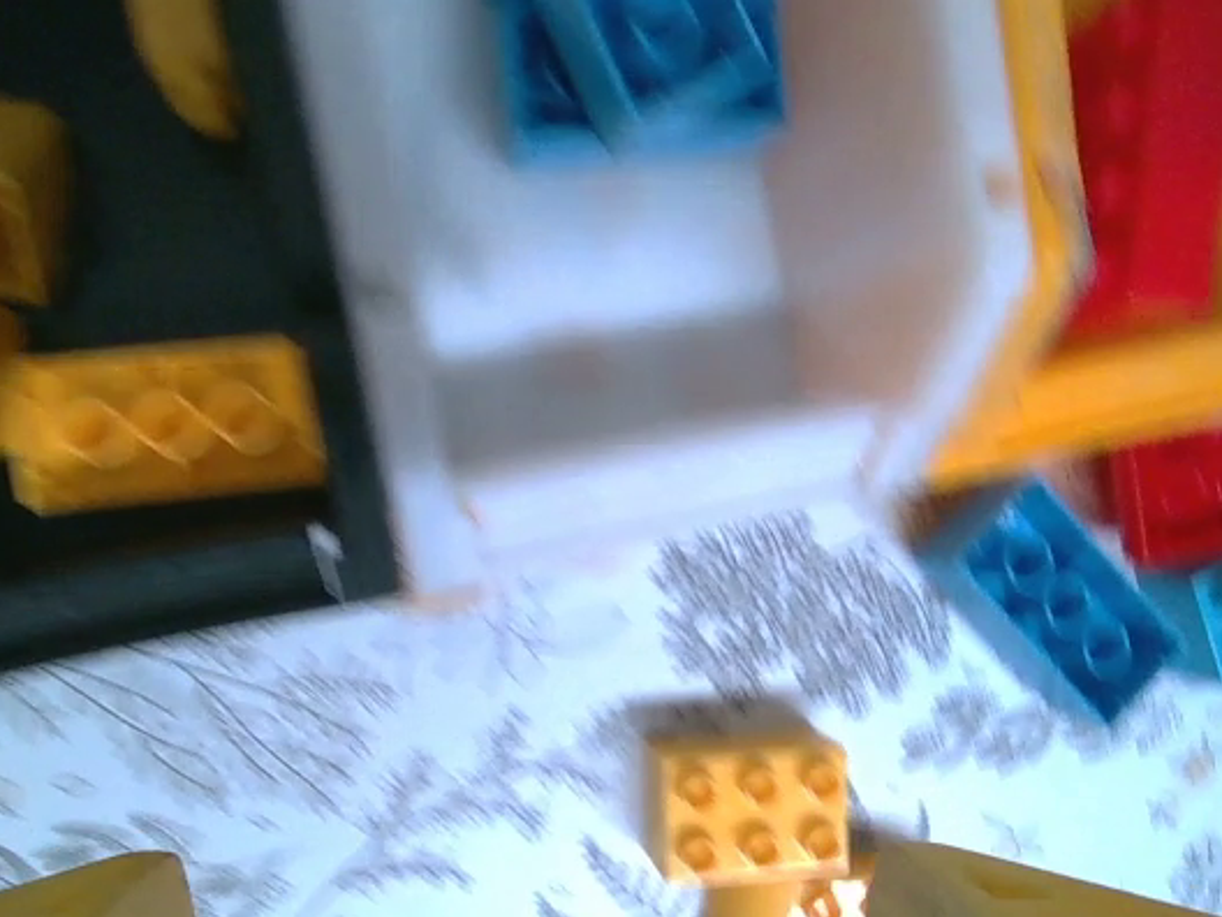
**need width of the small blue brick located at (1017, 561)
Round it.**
0.04 m, roughly.

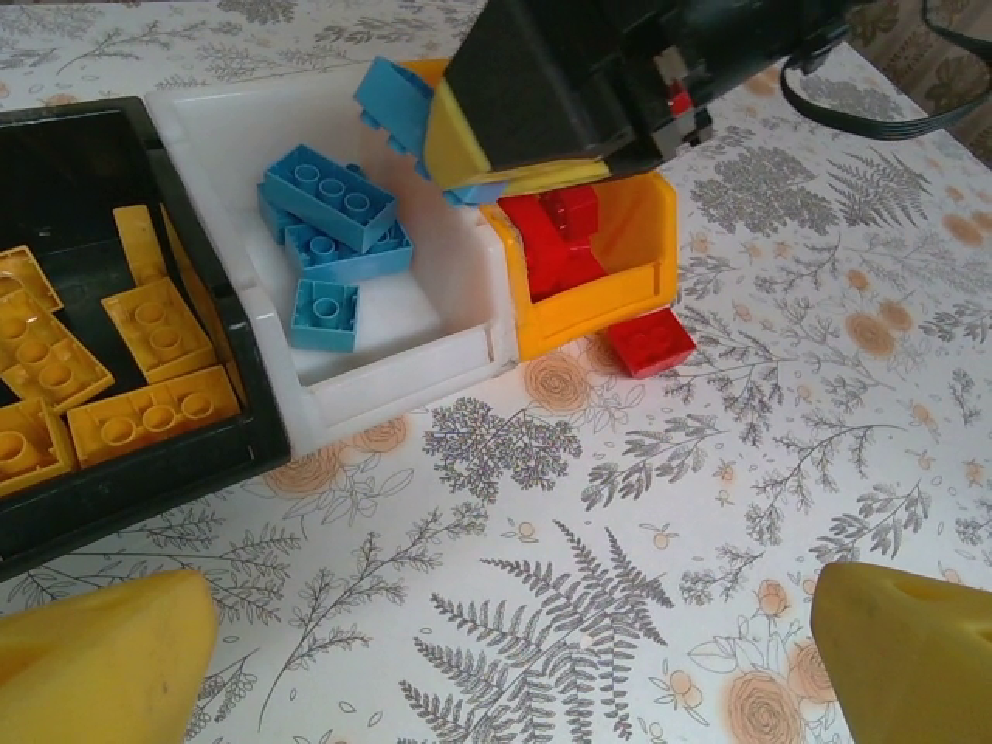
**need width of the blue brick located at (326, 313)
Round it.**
0.03 m, roughly.

